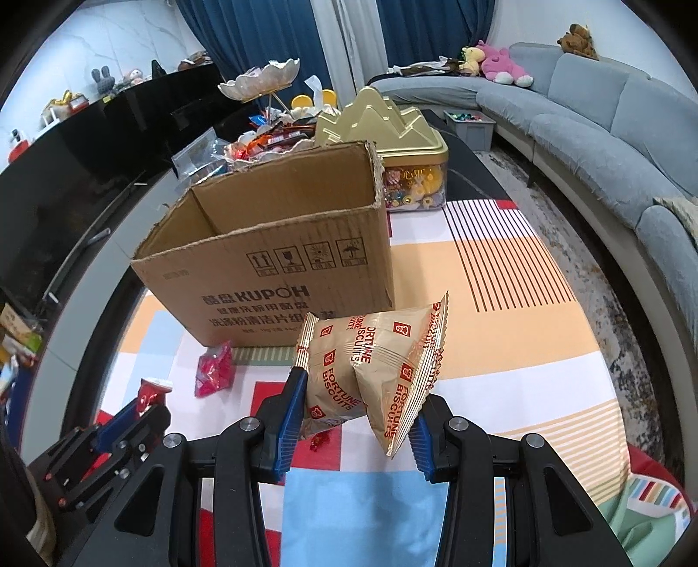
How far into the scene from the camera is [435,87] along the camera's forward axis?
4.162 ft

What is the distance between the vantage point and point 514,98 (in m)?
0.920

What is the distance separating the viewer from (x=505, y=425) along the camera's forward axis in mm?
188

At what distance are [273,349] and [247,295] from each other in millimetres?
95

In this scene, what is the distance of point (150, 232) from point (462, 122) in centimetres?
162.2

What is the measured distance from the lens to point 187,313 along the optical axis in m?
0.236

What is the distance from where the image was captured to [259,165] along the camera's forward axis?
10.28 inches

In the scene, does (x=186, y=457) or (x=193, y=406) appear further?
(x=193, y=406)

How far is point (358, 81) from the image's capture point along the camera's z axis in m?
1.807

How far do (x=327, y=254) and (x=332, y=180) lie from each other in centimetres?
14.4

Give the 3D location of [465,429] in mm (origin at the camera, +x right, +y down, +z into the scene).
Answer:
(33, 38, 68)

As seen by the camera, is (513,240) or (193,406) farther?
(513,240)

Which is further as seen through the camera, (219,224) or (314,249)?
(219,224)

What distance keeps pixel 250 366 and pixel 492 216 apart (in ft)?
1.279

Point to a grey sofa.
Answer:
(588, 130)

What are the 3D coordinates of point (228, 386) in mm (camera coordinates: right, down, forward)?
(-137, 95, 264)

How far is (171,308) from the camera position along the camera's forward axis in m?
0.230

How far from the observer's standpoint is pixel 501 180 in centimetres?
111.0
